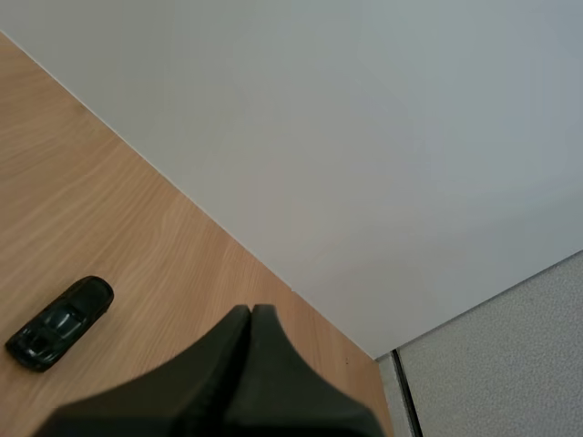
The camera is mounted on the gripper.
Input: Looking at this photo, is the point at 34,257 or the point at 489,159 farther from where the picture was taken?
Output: point at 489,159
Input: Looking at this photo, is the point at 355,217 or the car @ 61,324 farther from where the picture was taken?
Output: point at 355,217
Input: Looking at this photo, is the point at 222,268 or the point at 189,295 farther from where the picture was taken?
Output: point at 222,268
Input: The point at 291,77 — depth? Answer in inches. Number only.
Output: 13.9
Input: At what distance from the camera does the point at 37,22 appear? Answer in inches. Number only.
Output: 13.1
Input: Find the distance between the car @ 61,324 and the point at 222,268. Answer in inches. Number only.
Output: 7.8
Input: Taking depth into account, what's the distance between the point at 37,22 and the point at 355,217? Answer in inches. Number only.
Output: 15.0
